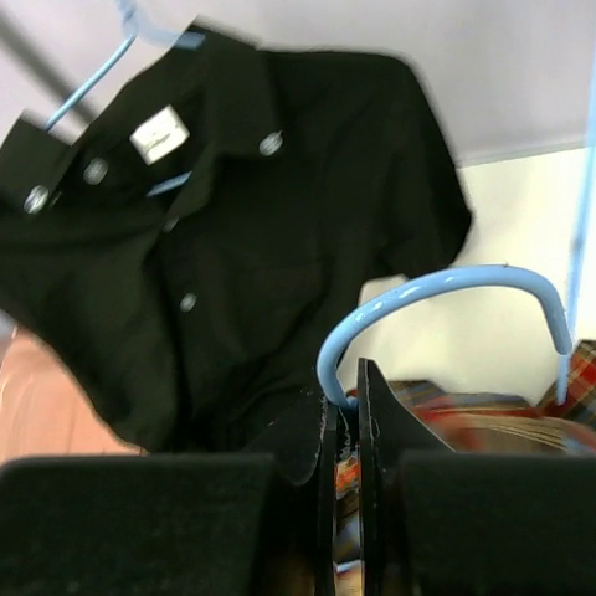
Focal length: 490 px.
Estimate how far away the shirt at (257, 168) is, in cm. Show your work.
Real span ≈ 36.1 cm
Edge pixels: (62, 360), (373, 55)
Span in the image = √((373 - 62)² + (360 - 55)²) = 436 px
Distance = focal length · real span / span in the image = 490 · 36.1 / 436 = 40.6 cm
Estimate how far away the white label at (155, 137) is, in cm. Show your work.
Real span ≈ 3.9 cm
Edge pixels: (137, 151), (180, 121)
Span in the image = √((180 - 137)² + (151 - 121)²) = 52 px
Distance = focal length · real span / span in the image = 490 · 3.9 / 52 = 36.8 cm
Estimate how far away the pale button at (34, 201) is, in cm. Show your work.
Real span ≈ 1.9 cm
Edge pixels: (27, 212), (44, 188)
Span in the image = √((44 - 27)² + (212 - 188)²) = 29 px
Distance = focal length · real span / span in the image = 490 · 1.9 / 29 = 32.1 cm
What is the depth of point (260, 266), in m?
0.46
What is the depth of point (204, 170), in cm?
36.1
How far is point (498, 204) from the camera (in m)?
0.70
